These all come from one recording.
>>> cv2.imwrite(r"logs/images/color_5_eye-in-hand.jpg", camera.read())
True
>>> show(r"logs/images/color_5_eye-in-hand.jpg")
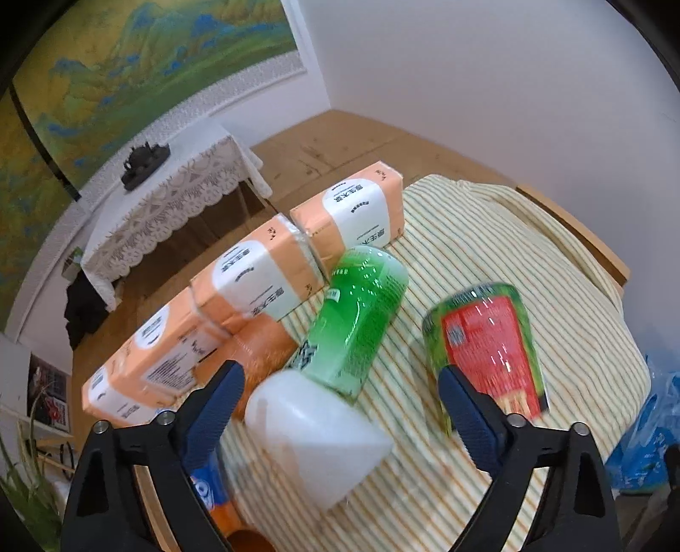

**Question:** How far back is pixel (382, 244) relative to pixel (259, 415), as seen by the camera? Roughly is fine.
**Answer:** Close to 5 inches.

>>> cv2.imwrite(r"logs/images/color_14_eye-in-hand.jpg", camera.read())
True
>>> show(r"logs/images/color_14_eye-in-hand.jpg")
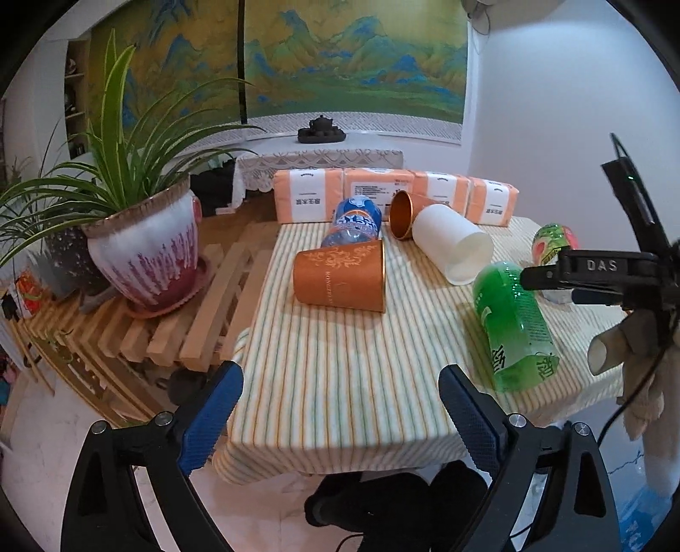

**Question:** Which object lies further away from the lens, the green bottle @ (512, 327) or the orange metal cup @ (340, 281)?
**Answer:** the orange metal cup

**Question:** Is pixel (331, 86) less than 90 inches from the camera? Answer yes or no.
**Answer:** Yes.

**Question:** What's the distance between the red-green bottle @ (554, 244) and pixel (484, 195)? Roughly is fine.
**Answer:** It's about 7 inches.

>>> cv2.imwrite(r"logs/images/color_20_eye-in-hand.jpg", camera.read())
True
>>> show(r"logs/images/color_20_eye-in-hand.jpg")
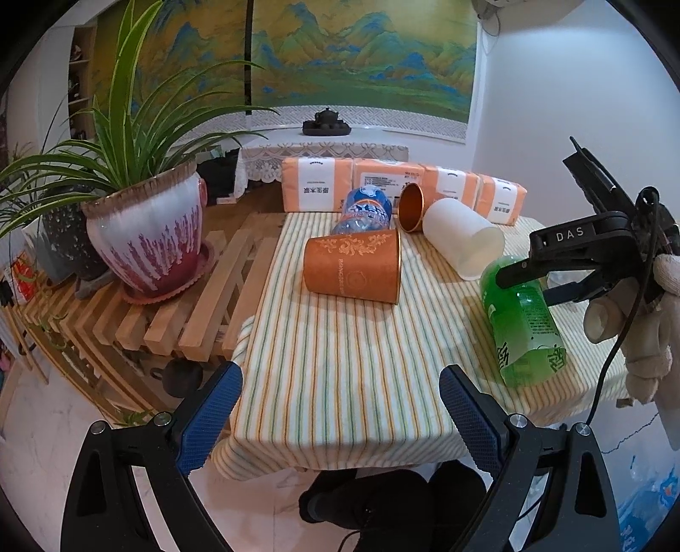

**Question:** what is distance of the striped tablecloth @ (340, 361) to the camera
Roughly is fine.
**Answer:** The striped tablecloth @ (340, 361) sits about 8 inches away.

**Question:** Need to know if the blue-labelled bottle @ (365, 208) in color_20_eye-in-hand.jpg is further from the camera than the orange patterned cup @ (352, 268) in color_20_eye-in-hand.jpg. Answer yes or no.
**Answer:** Yes.

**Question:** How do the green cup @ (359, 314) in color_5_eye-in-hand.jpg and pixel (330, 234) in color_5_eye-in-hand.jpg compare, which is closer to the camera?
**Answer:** I'd say the green cup @ (359, 314) in color_5_eye-in-hand.jpg.

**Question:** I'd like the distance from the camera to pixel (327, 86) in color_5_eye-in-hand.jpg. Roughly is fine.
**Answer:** The camera is 48 inches from pixel (327, 86) in color_5_eye-in-hand.jpg.

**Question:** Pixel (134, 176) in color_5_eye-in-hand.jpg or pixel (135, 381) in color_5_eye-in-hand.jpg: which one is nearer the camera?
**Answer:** The closer one is pixel (135, 381) in color_5_eye-in-hand.jpg.

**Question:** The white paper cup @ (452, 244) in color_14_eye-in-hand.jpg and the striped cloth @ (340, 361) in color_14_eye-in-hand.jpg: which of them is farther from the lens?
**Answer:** The white paper cup is further away.

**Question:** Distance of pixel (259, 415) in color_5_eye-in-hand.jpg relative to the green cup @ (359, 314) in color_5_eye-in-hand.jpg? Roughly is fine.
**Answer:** I get 4 inches.

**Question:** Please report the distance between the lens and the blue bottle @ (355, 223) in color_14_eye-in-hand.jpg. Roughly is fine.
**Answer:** 11 inches or so.

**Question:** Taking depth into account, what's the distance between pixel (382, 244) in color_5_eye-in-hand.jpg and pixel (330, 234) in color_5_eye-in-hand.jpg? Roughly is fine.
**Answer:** Estimated: 3 inches.

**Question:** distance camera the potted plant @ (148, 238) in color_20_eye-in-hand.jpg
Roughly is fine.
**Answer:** Approximately 8 inches.

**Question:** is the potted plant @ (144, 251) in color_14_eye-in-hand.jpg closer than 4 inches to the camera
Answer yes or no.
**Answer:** No.

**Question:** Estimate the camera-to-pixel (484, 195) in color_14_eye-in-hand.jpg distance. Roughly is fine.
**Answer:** It's 16 inches away.

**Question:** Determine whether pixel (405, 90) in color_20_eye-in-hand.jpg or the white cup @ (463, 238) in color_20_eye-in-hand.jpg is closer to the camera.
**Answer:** The white cup @ (463, 238) in color_20_eye-in-hand.jpg is closer to the camera.

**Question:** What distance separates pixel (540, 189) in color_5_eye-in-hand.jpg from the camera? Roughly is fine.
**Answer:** 25 inches from the camera.

